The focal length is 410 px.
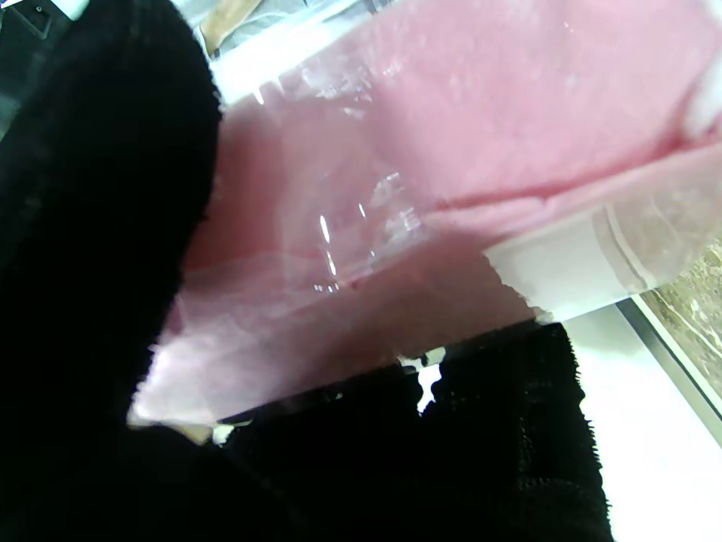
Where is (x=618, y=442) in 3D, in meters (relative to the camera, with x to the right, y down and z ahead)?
(0.283, 0.189, 0.466)

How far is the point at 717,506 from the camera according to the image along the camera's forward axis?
1.352ft

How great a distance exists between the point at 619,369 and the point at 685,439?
8.9 centimetres

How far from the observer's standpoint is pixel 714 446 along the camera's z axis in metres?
0.436

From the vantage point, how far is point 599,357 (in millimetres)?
512

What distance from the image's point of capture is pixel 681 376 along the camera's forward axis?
0.444 metres

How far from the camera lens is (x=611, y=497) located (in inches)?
17.46

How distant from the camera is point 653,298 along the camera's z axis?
0.413 meters

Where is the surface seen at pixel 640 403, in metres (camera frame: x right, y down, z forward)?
(0.314, 0.149, 0.478)

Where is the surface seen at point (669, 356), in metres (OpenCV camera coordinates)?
(0.331, 0.093, 0.459)

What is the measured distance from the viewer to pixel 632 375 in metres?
0.493

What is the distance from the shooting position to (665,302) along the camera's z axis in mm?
395

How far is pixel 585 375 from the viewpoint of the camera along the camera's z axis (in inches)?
20.05
